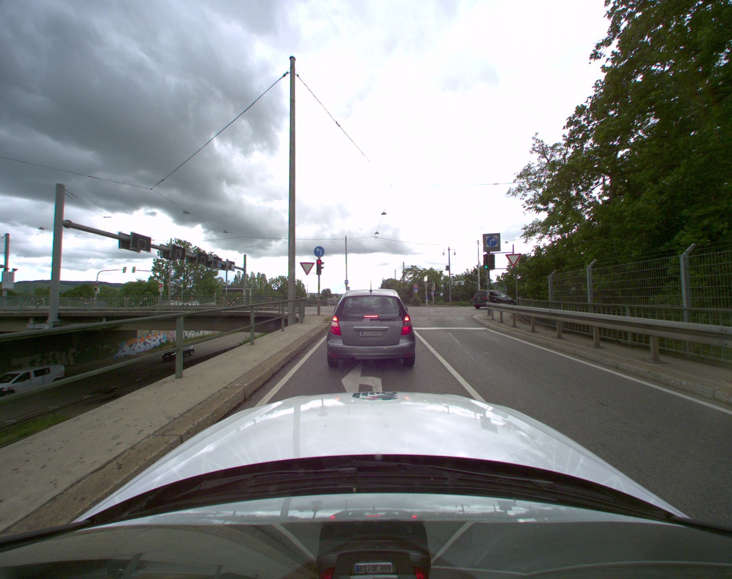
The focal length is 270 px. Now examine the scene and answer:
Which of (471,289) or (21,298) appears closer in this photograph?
(21,298)

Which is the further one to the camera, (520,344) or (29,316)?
(29,316)

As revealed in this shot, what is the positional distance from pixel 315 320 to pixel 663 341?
1099cm

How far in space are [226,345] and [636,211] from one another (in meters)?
51.3

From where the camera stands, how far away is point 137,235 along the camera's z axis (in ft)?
71.9

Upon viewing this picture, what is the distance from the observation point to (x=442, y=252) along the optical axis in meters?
29.4

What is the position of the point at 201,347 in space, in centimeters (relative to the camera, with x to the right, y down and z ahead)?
(-2770, 966, 4471)

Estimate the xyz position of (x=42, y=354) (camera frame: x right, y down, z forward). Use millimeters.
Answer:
(-33607, 6670, 28021)

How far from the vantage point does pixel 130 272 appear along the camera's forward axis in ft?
147

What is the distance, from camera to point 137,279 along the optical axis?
60.3 m

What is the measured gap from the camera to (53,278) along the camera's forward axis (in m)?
16.5

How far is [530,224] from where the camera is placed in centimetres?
1928

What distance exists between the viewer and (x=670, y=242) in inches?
320

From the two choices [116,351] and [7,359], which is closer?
[7,359]

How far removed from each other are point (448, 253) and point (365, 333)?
2604cm

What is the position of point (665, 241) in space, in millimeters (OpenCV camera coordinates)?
(8925, -1373, 8294)

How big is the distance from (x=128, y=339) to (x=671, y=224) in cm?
5451

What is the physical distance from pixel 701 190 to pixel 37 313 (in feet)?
103

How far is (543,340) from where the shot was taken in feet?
25.3

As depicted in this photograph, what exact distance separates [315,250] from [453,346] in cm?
1033

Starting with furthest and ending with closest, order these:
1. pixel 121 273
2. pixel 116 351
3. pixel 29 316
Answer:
pixel 121 273, pixel 116 351, pixel 29 316

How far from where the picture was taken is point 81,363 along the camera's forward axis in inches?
1258

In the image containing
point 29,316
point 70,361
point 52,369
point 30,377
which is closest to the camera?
point 29,316
